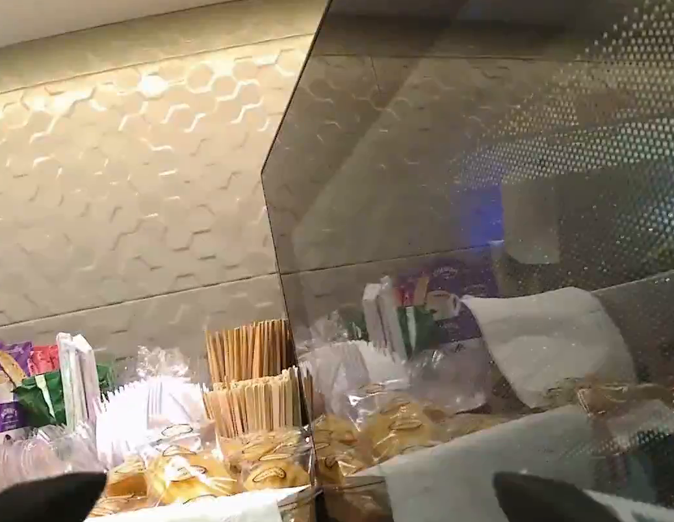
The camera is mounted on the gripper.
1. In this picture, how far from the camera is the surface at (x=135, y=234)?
Roughly 30.1 inches.
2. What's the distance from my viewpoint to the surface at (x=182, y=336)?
Roughly 29.5 inches.
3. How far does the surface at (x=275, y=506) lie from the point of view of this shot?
Roughly 13.2 inches.
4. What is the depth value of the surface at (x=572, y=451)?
Roughly 6.0 inches.
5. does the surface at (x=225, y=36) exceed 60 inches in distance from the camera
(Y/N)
N.
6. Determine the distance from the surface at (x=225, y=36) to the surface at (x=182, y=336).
Roughly 15.3 inches.
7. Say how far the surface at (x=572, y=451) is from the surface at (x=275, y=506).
Roughly 8.7 inches.
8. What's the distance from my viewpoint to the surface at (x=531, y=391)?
Roughly 6.6 inches.
